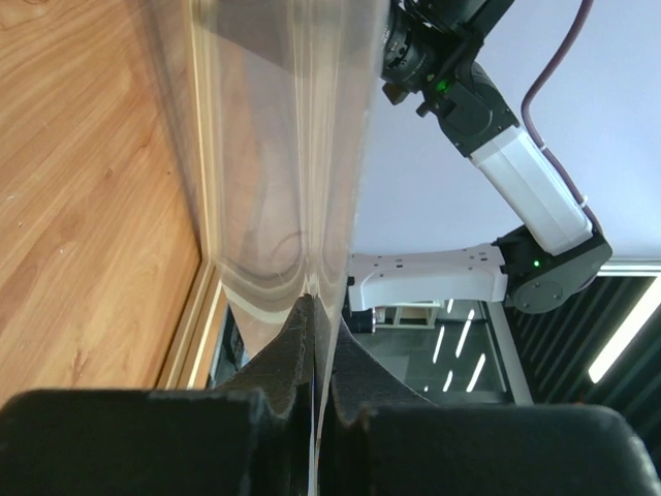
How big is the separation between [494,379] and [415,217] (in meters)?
4.256

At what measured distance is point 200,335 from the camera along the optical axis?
0.379 metres

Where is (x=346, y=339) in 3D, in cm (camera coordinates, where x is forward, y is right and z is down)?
(10.3, 0.4, 2.1)

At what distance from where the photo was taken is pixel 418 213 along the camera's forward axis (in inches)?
35.91

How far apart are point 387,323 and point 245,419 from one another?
16.758 ft

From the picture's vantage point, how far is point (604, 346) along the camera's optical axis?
331.3 centimetres

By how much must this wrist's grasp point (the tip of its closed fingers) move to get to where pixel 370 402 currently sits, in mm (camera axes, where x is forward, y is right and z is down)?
(-80, 11, 5)

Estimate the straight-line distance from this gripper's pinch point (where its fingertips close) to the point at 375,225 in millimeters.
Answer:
797

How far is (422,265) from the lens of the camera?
57.7cm

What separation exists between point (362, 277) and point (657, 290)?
3.037 meters

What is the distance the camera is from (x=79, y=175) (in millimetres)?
230

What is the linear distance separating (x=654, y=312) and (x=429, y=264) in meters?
3.012

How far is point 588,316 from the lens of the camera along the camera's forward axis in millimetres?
3511

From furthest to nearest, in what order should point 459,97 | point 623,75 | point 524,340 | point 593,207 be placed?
point 524,340, point 593,207, point 623,75, point 459,97

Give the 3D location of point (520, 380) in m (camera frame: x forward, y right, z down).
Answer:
(4.333, 1.836, 1.287)

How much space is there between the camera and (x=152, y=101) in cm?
32.0

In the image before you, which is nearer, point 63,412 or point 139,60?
point 63,412

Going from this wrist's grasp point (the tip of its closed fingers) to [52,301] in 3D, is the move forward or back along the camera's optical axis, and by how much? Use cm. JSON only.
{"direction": "forward", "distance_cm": 5.8}

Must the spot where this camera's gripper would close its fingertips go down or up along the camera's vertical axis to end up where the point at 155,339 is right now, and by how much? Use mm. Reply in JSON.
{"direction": "down", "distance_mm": 49}

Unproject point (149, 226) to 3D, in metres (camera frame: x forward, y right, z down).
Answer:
(0.315, -0.129, -0.015)

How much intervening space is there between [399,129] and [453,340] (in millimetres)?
4445

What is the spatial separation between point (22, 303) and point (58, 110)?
0.094 m

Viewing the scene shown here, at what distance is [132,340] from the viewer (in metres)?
0.290

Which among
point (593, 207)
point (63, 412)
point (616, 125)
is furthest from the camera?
point (593, 207)

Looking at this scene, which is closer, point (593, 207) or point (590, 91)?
point (590, 91)

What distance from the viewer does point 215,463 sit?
0.099 ft

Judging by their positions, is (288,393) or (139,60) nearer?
(288,393)
